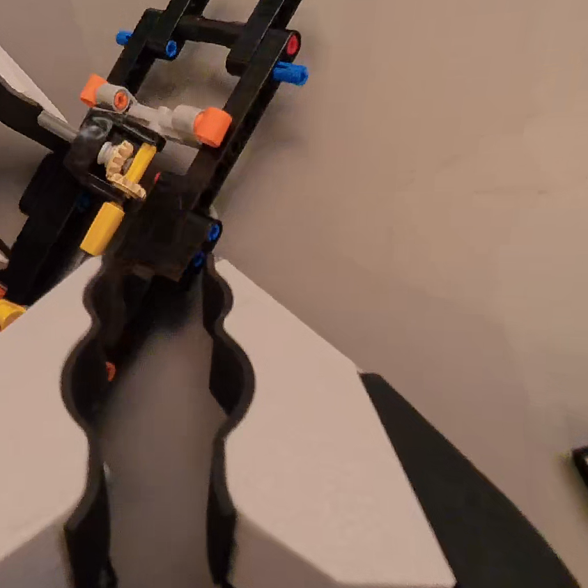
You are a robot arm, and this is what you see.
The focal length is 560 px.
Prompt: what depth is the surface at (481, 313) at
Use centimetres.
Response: 15.3 centimetres

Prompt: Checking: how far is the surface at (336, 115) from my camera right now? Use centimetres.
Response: 17.5 centimetres

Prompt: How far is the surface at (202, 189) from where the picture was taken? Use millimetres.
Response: 153 millimetres

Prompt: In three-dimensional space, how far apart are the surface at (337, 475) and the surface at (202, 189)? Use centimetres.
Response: 9.6 centimetres

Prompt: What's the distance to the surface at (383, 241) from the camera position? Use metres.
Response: 0.162 metres

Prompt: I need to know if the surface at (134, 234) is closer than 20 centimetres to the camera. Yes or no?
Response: yes

